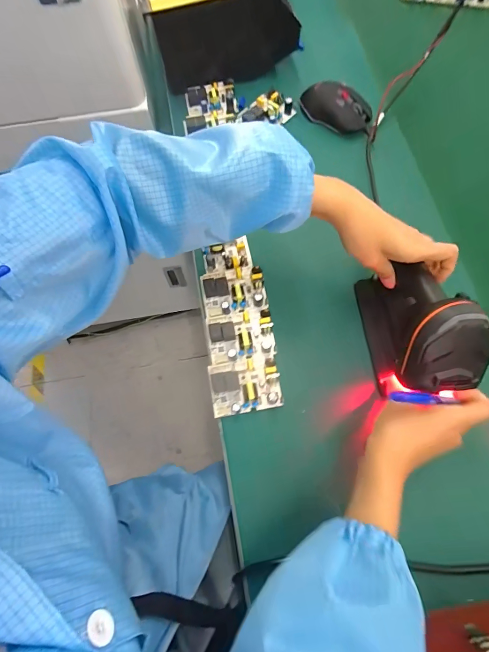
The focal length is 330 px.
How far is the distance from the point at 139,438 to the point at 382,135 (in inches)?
39.24

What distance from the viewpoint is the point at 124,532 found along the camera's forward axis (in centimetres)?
45.0

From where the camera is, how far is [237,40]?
52.0cm

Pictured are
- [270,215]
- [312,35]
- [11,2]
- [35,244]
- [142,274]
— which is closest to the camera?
[35,244]

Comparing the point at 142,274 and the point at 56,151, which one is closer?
the point at 56,151

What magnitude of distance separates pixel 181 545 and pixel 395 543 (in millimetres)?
328

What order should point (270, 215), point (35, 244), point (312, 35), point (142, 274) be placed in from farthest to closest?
point (142, 274) → point (312, 35) → point (270, 215) → point (35, 244)

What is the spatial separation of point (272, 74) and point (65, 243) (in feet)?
1.70

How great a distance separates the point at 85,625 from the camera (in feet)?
0.67

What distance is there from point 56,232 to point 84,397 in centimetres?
98.4

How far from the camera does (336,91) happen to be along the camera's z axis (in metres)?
0.51

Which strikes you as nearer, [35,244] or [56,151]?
[35,244]

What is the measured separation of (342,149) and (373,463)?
469 mm

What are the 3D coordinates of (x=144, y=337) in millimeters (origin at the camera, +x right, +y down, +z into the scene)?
(-372, 45, 1221)

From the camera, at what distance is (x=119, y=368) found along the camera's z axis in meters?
1.18

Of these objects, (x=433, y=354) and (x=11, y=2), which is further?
(x=11, y=2)

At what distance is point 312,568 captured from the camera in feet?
0.79

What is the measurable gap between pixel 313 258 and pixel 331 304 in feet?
0.26

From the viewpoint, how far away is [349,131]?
0.53 m

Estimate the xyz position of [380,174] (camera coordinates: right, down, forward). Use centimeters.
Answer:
(21.2, -23.6, 52.7)

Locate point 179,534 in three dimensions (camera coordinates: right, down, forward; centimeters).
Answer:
(-9.5, 30.7, 47.4)

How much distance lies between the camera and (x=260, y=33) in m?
0.52

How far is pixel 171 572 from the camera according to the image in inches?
17.03
